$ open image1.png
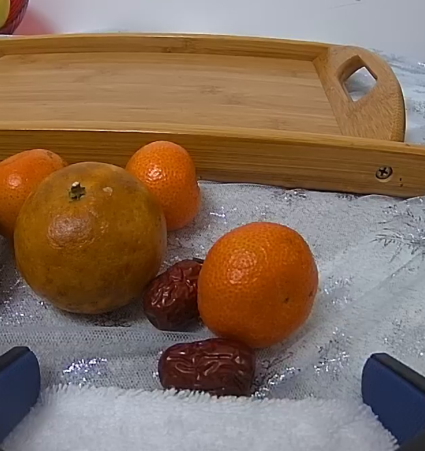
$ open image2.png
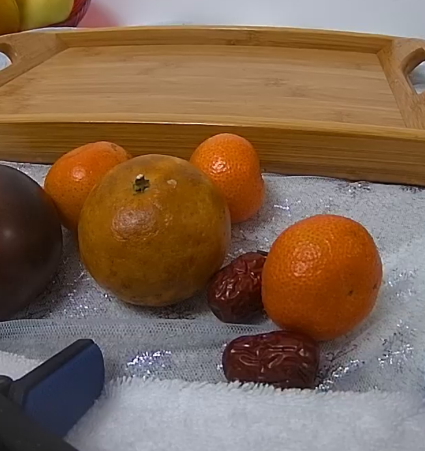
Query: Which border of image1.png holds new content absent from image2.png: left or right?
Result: Right.
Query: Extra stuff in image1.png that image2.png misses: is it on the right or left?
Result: Right.
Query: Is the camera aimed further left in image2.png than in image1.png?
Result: Yes.
